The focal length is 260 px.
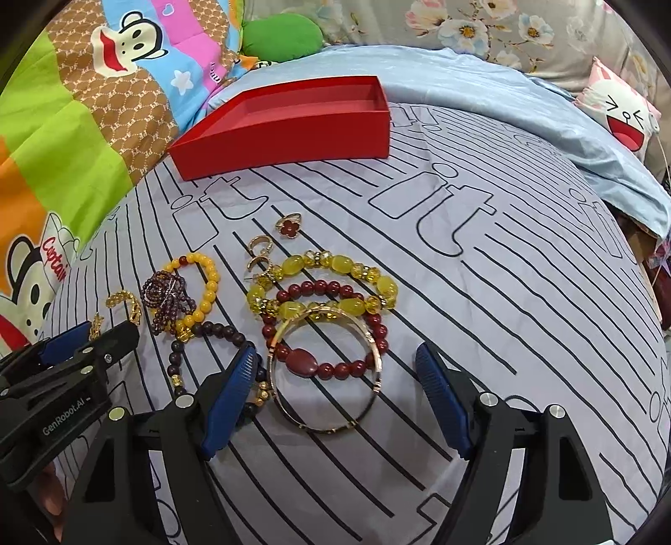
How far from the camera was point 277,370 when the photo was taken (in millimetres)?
125

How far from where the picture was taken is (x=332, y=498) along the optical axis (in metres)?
0.08

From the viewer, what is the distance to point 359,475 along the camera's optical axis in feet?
0.30

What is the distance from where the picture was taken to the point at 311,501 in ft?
0.27

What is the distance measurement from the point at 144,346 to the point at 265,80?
0.59m

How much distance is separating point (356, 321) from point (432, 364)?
47 mm

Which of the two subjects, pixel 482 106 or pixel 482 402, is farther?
pixel 482 106

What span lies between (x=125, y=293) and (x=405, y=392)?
0.20m

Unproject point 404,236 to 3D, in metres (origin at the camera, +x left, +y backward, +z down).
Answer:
(-0.045, -0.167, -0.030)

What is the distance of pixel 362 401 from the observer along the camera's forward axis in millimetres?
112

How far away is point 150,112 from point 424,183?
1.468ft

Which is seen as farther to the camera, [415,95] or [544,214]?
[415,95]

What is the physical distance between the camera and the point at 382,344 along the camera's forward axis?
0.12 metres

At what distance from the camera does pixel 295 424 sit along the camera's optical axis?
106mm

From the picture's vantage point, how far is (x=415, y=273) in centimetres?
15.0

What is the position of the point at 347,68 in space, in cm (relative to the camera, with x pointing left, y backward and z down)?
(-2.6, -45.0, -49.3)

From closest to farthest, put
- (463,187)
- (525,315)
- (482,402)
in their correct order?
1. (482,402)
2. (525,315)
3. (463,187)

